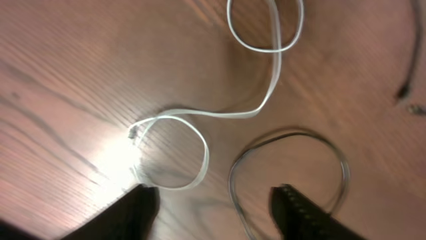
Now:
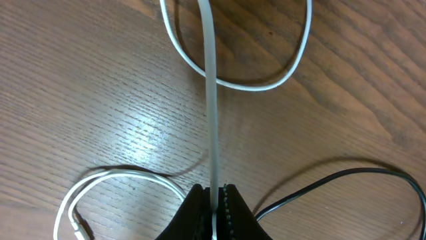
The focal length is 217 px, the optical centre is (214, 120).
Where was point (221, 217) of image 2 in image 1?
on the gripper
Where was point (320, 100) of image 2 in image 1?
[288, 88]
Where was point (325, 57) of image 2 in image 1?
[293, 65]
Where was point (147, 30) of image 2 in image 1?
[204, 31]
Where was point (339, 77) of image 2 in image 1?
[300, 77]
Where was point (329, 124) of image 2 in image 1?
[292, 104]
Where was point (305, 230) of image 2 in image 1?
[271, 176]
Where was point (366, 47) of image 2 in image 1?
[315, 64]
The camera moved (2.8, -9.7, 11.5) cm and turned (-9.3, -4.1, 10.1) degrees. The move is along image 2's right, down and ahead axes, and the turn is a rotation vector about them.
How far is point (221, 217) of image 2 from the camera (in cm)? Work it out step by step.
Match in image 1: it moves with the camera, so can't triangulate
Depth ~ 7.8 cm
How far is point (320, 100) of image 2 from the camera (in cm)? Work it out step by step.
Match in image 1: (288, 88)
Lens distortion: small
With the camera's turn undone = (288, 88) rotated by (9.3, 4.1, -10.1) degrees = (299, 34)
Parallax in y = 34 - 100 = -66 px
Pixels from centre = 34 - 120 = -86 px
Depth = (focal length * move down - pixels from centre * move ahead) / parallax = (217 * (-9.7) - (-86) * 11.5) / (-66) = (-2104.9 - (-989)) / (-66) = -1115.9 / (-66) = 16.9 cm
